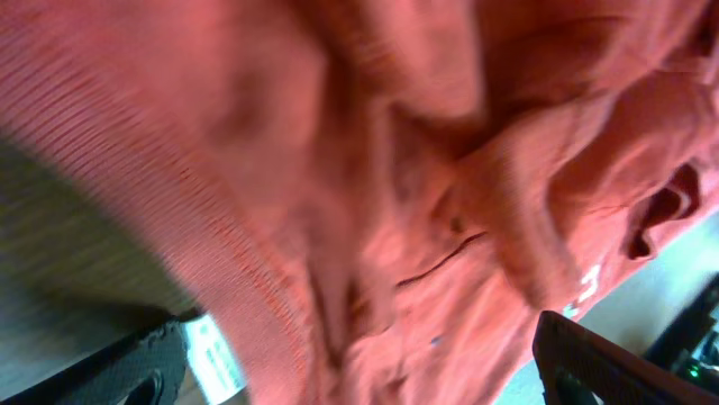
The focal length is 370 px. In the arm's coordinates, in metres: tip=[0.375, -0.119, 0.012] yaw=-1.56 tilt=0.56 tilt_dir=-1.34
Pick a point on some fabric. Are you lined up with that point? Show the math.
Fabric: at (398, 172)
Going straight down, the gripper lands at: (321, 293)
Offset right in the picture: about 0.022 m
Offset up in the picture: about 0.037 m
Picture right, in the arm's axes = (cos(yaw), sin(yaw)) = (cos(-1.56), sin(-1.56)) = (0.011, -1.000)
Picture up, in the arm's axes = (-sin(yaw), cos(yaw)) = (1.000, 0.011)
Move = offset right * picture right + offset up * picture up = 0.022 * (0.011, -1.000) + 0.037 * (1.000, 0.011) = (0.037, -0.022) m
Goal = tip + move = (0.375, -0.119) + (0.037, -0.022) = (0.412, -0.141) m
Distance to move = sqrt(0.037^2 + (-0.022)^2) = 0.043 m
Lined up (within 0.02 m)? 0.043 >= 0.02, so no
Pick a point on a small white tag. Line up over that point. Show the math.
Small white tag: at (214, 363)
Going straight down, the gripper lands at: (321, 293)
Offset right in the picture: about -0.032 m
Offset up in the picture: about -0.016 m
Picture right, in the arm's axes = (cos(yaw), sin(yaw)) = (cos(-1.56), sin(-1.56)) = (0.011, -1.000)
Picture up, in the arm's axes = (-sin(yaw), cos(yaw)) = (1.000, 0.011)
Move = offset right * picture right + offset up * picture up = -0.032 * (0.011, -1.000) + (-0.016) * (1.000, 0.011) = (-0.016, 0.032) m
Goal = tip + move = (0.375, -0.119) + (-0.016, 0.032) = (0.359, -0.087) m
Distance to move = sqrt((-0.016)^2 + 0.032^2) = 0.036 m
Lined up before the move (within 0.02 m)? 0.036 >= 0.02, so no
